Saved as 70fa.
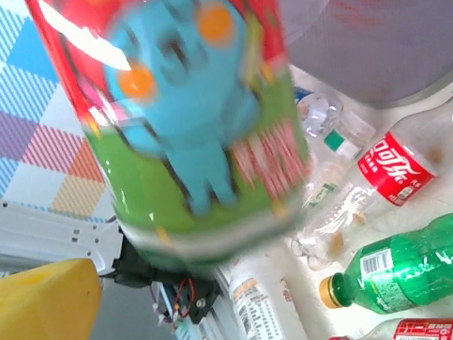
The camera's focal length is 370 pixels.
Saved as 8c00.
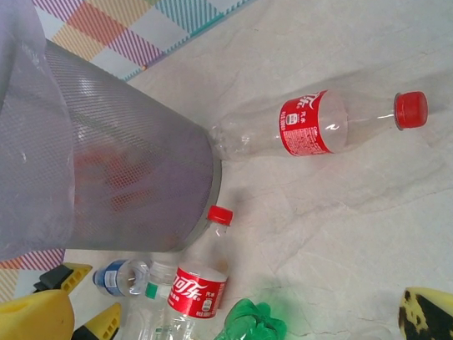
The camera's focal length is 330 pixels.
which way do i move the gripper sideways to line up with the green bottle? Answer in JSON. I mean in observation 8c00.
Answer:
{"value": "right"}
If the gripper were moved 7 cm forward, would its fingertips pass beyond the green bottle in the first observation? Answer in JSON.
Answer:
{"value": false}
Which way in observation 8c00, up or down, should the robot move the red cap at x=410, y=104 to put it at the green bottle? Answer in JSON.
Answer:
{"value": "down"}
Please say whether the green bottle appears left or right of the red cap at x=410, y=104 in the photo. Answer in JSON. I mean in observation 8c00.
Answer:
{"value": "left"}
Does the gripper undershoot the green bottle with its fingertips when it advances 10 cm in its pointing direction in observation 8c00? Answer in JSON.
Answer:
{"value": true}
